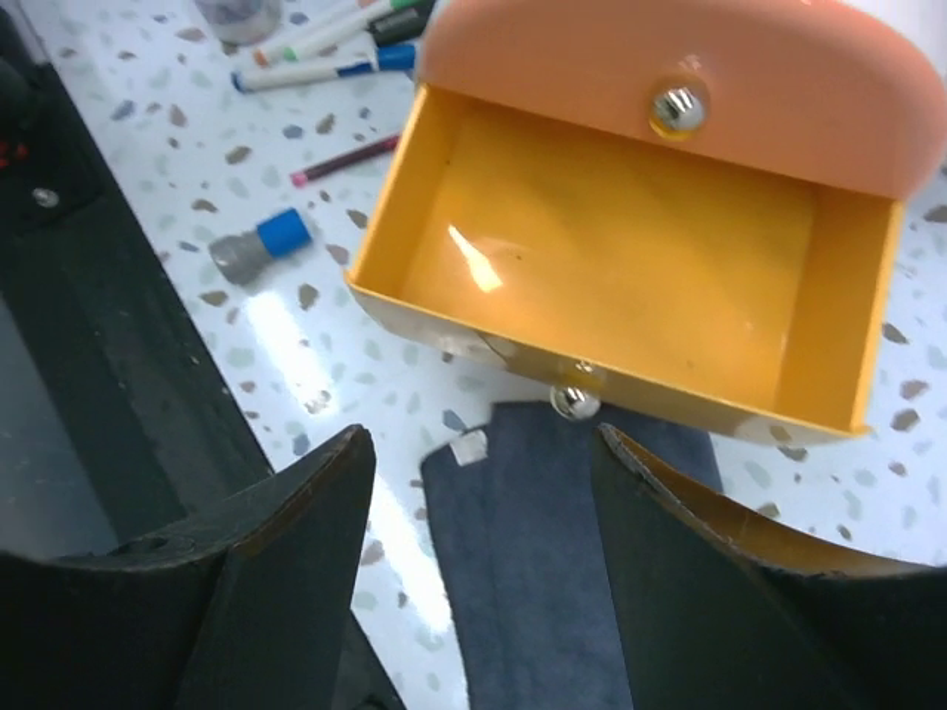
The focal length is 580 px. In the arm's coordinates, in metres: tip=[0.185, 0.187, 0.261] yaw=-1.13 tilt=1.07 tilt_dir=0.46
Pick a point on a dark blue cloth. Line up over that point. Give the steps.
Dark blue cloth: at (514, 525)
Going straight down, the gripper lands at: (495, 462)
Offset right in the image ≈ 0.011 m
Offset up in the image ≈ -0.042 m
Image right, in the arm's axes = (cos(yaw), sin(yaw)) = (cos(-1.13), sin(-1.13)) = (0.427, -0.904)
Image up, in the arm's axes = (-sin(yaw), cos(yaw)) = (0.904, 0.427)
Move = offset right × image right + offset up × image up = 0.011 × (0.427, -0.904) + (-0.042) × (0.904, 0.427) = (-0.033, -0.028) m
Goal = tip + move = (0.185, 0.187) + (-0.033, -0.028) = (0.152, 0.159) m
Distance to move = √((-0.033)² + (-0.028)²) = 0.043 m
Lined up before the move (within 0.02 m)? 0.043 ≥ 0.02, so no
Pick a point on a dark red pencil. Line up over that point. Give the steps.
Dark red pencil: at (301, 178)
Going straight down, the gripper lands at: (495, 462)
Offset right in the image ≈ -0.144 m
Offset up in the image ≈ 0.210 m
Image right, in the arm's axes = (cos(yaw), sin(yaw)) = (cos(-1.13), sin(-1.13)) = (0.427, -0.904)
Image up, in the arm's axes = (-sin(yaw), cos(yaw)) = (0.904, 0.427)
Move = offset right × image right + offset up × image up = -0.144 × (0.427, -0.904) + 0.210 × (0.904, 0.427) = (0.128, 0.220) m
Goal = tip + move = (0.185, 0.187) + (0.128, 0.220) = (0.313, 0.407) m
Distance to move = √(0.128² + 0.220²) = 0.255 m
Lined up before the move (within 0.02 m)? 0.255 ≥ 0.02, so no
